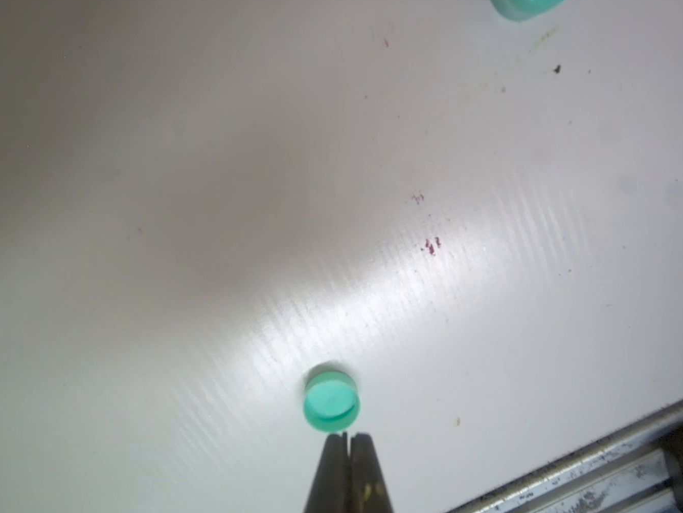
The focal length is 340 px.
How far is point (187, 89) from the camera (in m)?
0.123
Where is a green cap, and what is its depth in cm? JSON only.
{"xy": [332, 405], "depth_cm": 16.0}
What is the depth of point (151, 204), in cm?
13.2
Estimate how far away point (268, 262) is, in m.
0.142
